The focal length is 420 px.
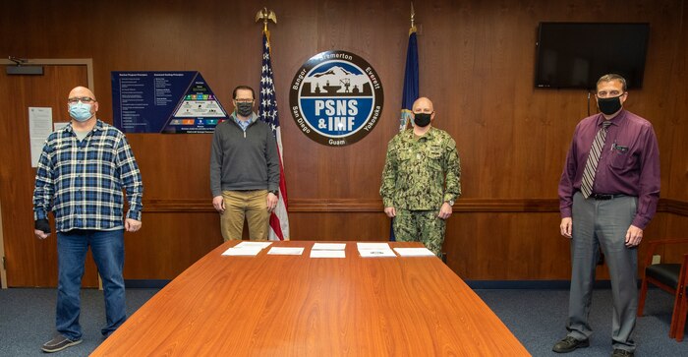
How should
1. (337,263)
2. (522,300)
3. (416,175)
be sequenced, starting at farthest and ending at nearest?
(522,300)
(416,175)
(337,263)

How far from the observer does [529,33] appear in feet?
12.2

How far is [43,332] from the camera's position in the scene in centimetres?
287

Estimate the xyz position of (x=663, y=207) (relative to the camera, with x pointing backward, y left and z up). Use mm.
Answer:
(-3826, -2920, -260)

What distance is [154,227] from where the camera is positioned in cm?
386

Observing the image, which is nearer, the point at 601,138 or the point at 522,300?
the point at 601,138

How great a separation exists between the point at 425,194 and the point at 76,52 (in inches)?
129

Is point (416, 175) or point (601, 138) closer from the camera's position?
point (601, 138)

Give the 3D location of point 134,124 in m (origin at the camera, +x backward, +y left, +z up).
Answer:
(-3.75, 1.88, 0.48)

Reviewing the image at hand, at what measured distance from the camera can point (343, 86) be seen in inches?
147

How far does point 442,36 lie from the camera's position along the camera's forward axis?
3.72 metres

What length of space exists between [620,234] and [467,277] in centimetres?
168

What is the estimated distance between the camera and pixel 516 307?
3.42 meters

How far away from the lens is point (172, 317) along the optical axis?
49.9 inches

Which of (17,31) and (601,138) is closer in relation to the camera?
(601,138)

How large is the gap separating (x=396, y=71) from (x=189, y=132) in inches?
76.1

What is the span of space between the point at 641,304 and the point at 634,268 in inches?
41.3

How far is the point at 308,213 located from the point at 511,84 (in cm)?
218

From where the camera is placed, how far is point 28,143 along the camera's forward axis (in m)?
3.74

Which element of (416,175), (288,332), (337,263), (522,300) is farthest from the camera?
(522,300)

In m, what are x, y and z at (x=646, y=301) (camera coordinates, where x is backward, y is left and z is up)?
(-3.51, -2.53, -1.03)

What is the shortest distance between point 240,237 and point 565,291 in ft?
9.64

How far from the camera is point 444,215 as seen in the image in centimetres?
293
